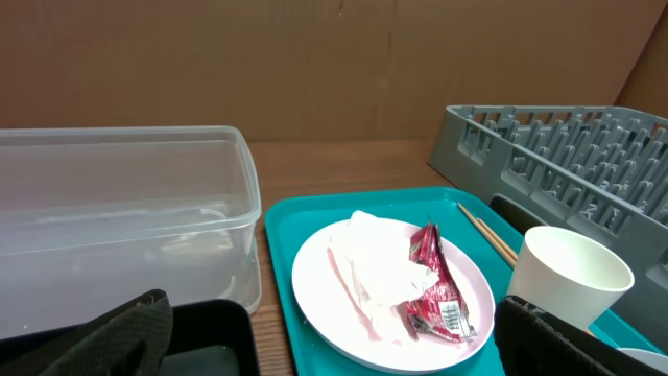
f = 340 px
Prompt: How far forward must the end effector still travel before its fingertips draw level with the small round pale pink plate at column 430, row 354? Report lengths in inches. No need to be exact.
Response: about 4 in

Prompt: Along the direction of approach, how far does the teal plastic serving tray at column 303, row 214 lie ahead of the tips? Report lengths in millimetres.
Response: about 297 mm

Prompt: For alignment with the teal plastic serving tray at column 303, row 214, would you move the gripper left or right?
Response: left

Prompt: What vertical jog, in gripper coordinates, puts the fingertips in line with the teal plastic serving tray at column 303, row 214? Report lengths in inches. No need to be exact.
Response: 6 in down

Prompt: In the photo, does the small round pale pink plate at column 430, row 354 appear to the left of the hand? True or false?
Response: false

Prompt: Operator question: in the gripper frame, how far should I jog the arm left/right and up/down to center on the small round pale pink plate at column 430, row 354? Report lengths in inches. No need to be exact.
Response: 3 in right, 6 in down

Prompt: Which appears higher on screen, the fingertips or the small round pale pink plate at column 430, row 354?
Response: the fingertips

